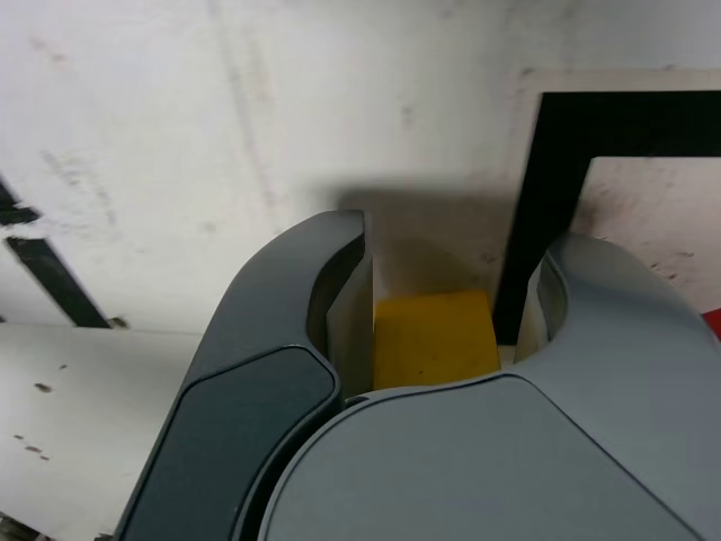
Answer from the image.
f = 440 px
Given pixel x=550, y=399 and pixel x=83, y=273, return the one farther from the camera.
pixel x=83, y=273
For this image, determine the depth of pixel x=292, y=277. (Unit: cm) Number only.
9.2
Give me the direct distance from pixel x=479, y=505 to pixel x=83, y=273. (Unit: cm) Number only.
17.5
Need depth of pixel x=702, y=298 from the camera. (Unit: cm) Number only.
14.7
Please tell me the depth of pixel x=248, y=373 as seen from the camera. (Unit: cm) Number only.
7.3
How do pixel x=479, y=505 and pixel x=188, y=195 compare, which is closer to the camera?
pixel x=479, y=505
